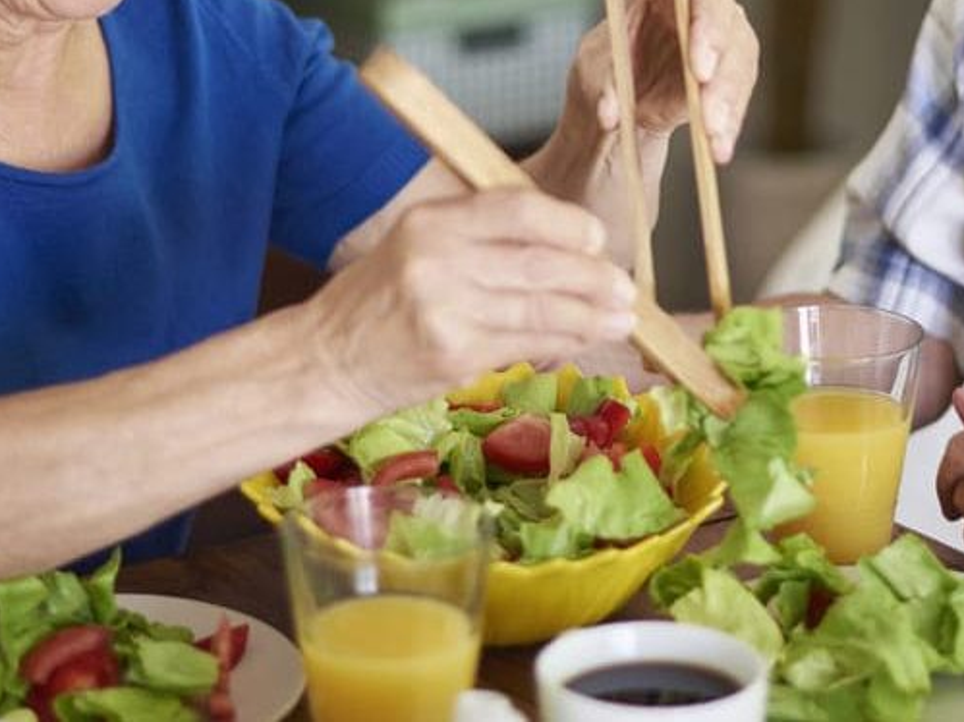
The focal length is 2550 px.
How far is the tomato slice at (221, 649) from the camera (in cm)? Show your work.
Opposite edges: (212, 657), (247, 623)
Real size ≈ 2.7 cm
Size in the image = √((247 − 212)² + (657 − 623)²) = 49 px
Depth = focal length × real size ÷ size in the image = 2550 × 2.7 ÷ 49 = 140.5 cm
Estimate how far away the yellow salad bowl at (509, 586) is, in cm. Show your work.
Opposite edges: (255, 514), (722, 499)
Real size ≈ 25.6 cm
Size in the image = √((722 − 255)² + (514 − 499)²) = 467 px
Depth = focal length × real size ÷ size in the image = 2550 × 25.6 ÷ 467 = 139.8 cm
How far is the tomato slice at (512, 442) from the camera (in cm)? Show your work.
Opposite edges: (481, 446), (551, 446)
Real size ≈ 4.1 cm
Size in the image = 551 − 481 = 70 px
Depth = focal length × real size ÷ size in the image = 2550 × 4.1 ÷ 70 = 149.4 cm
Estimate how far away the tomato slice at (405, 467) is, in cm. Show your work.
Opposite edges: (372, 476), (440, 466)
Real size ≈ 4.0 cm
Size in the image = √((440 − 372)² + (476 − 466)²) = 69 px
Depth = focal length × real size ÷ size in the image = 2550 × 4.0 ÷ 69 = 147.8 cm
